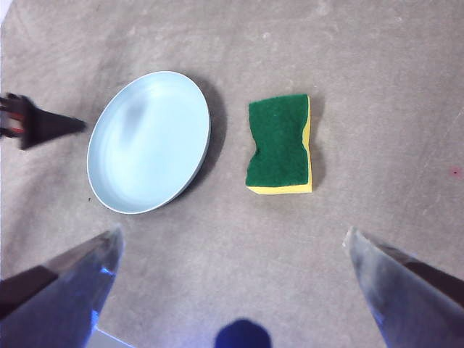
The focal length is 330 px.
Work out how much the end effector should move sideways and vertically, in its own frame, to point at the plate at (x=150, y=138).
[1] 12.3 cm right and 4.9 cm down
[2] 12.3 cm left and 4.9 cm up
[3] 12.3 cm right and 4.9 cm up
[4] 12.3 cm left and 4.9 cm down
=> 4
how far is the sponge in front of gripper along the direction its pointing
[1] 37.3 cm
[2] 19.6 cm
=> 2
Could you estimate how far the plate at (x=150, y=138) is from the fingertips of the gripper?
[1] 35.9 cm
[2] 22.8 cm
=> 1
